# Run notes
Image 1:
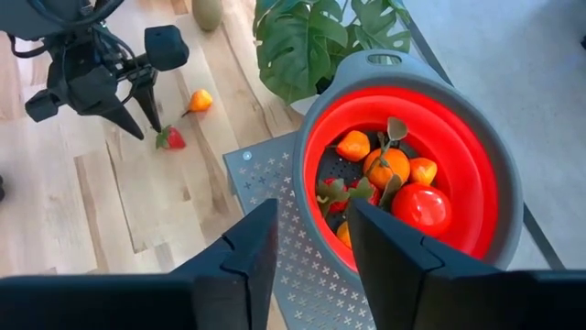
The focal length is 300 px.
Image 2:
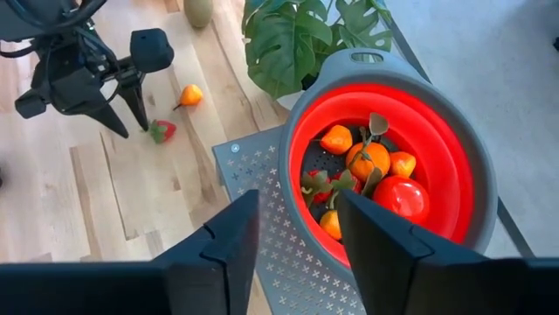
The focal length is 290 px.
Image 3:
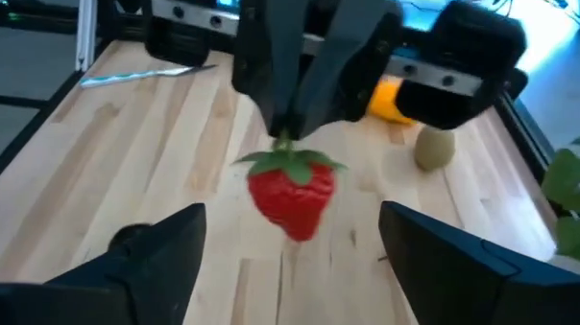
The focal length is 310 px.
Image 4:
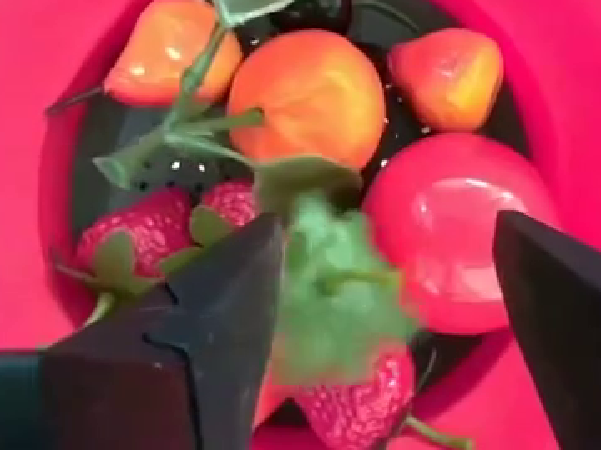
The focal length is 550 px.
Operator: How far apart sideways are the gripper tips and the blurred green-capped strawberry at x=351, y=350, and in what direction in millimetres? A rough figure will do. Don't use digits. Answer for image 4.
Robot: Left: ten millimetres.
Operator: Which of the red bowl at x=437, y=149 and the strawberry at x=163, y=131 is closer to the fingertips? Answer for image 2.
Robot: The red bowl.
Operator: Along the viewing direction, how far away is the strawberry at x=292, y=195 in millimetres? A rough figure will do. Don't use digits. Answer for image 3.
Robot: One hundred eleven millimetres.
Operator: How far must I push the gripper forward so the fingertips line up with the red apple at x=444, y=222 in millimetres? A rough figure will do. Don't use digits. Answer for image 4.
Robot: Twenty-six millimetres.
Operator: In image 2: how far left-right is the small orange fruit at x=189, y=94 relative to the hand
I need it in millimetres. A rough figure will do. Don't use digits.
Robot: Left: one hundred forty-eight millimetres.
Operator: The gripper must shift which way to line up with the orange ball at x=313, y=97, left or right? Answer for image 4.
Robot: Left.
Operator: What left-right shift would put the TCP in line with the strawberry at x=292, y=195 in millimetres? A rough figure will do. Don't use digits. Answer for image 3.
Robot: Left: three millimetres.
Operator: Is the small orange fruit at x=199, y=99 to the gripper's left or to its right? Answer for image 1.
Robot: Left.
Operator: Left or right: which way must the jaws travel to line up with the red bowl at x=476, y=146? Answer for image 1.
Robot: Right.
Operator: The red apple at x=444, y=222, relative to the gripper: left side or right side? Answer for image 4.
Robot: Right.
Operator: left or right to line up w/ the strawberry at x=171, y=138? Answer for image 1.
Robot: Left.
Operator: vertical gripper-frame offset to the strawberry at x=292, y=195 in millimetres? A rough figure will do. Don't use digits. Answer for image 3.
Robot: Up: seven millimetres.
